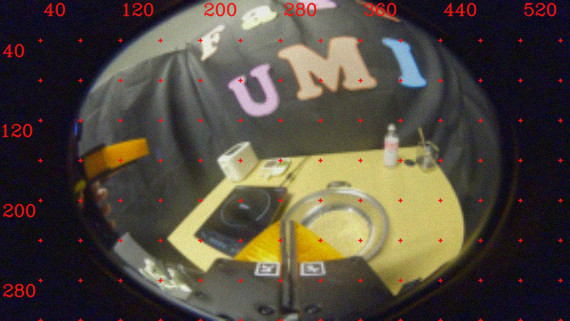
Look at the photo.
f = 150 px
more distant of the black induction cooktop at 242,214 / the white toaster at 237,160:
The white toaster.
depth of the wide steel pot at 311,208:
39.7 centimetres.
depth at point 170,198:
72.8 centimetres.
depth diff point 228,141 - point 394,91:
43.3 centimetres.
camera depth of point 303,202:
39.0 centimetres.
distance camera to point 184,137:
74.6 centimetres.
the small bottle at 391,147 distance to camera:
43.8 centimetres.
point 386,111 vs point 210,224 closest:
Point 210,224.
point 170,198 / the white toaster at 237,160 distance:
62.2 centimetres.
